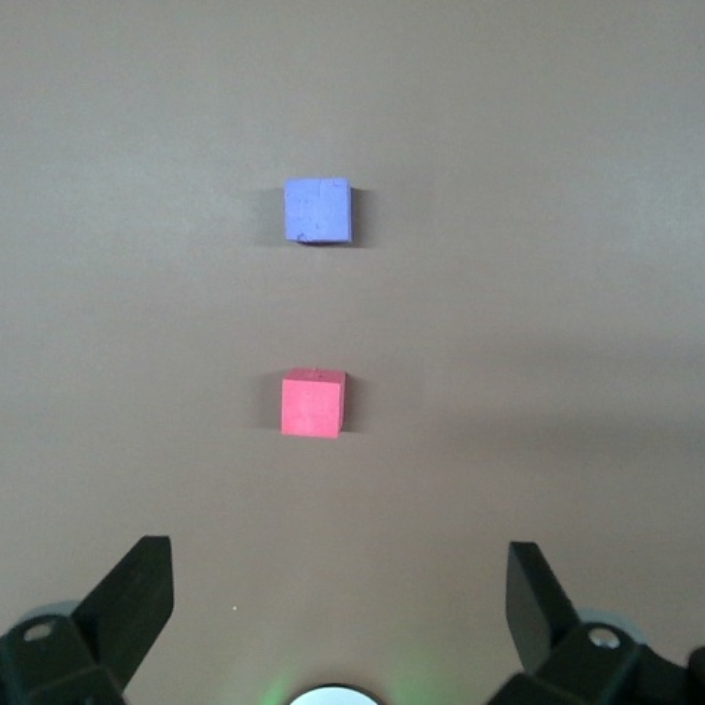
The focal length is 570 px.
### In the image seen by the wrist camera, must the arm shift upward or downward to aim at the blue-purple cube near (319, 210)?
Up.

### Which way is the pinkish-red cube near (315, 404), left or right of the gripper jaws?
Left.

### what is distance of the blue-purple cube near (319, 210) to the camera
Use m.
Roughly 0.556 metres.

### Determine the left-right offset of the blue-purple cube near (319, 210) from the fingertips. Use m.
0.046 metres to the left.

